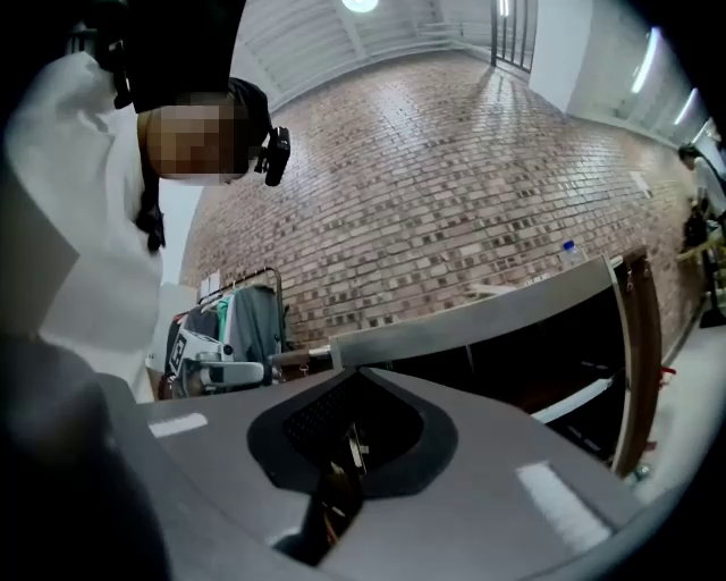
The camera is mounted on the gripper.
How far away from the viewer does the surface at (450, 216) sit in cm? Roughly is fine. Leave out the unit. 82
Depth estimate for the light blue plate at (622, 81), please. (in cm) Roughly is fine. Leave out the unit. light blue plate not visible
